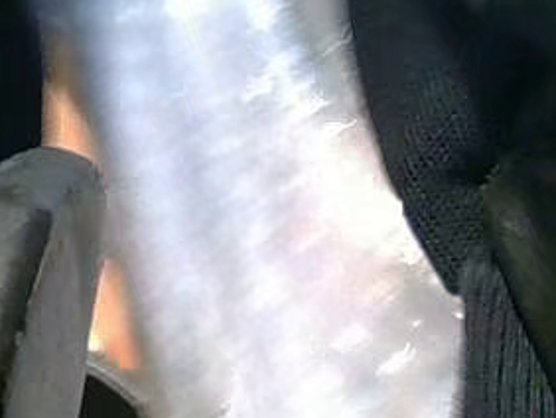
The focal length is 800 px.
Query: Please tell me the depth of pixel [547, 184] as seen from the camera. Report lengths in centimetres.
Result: It's about 8.8 centimetres away.
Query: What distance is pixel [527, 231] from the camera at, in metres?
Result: 0.092 metres.
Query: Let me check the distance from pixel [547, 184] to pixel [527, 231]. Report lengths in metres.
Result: That's roughly 0.007 metres.
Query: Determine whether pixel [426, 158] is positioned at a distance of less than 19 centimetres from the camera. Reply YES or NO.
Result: YES
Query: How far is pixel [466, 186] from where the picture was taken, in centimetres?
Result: Its depth is about 10.6 centimetres.
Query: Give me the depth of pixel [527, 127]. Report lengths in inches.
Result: That's 3.8 inches.
